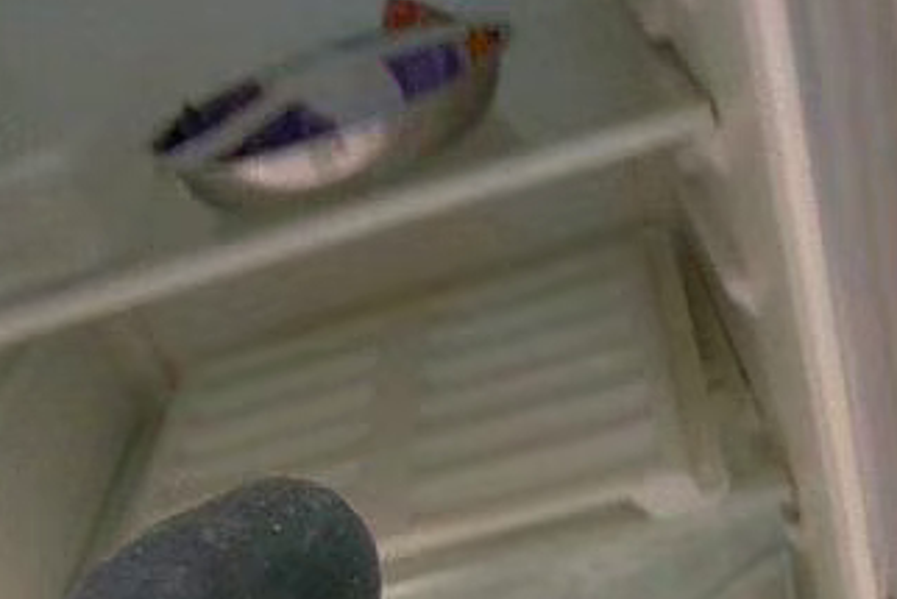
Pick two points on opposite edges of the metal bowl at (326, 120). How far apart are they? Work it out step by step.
Real span ≈ 14.9 cm
Endpoints: (192, 191), (505, 26)
Span in pixels = √((505 − 192)² + (191 − 26)²) = 354 px
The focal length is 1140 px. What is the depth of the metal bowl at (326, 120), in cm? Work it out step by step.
Distance = focal length × real span / span in pixels = 1140 × 14.9 / 354 = 48.0 cm
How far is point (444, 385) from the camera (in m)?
0.621
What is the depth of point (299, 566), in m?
0.087
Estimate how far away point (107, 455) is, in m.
0.657
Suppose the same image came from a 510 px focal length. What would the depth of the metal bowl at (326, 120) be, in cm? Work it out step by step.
Distance = focal length × real span / span in pixels = 510 × 14.9 / 354 = 21.5 cm
